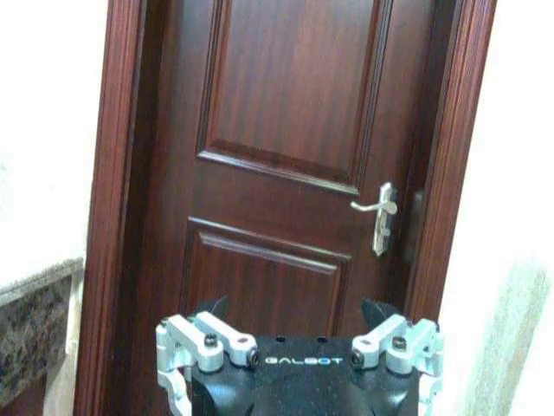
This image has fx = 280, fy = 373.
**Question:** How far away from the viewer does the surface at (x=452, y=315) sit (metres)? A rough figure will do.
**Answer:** 0.67 m

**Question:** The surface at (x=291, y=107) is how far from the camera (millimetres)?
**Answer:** 732 mm

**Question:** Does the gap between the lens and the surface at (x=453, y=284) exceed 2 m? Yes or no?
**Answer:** No

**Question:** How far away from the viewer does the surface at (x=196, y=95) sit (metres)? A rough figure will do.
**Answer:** 0.72 m

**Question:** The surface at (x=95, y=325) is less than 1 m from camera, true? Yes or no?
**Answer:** Yes

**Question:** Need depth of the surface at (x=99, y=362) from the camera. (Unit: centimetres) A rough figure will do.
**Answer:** 67 cm

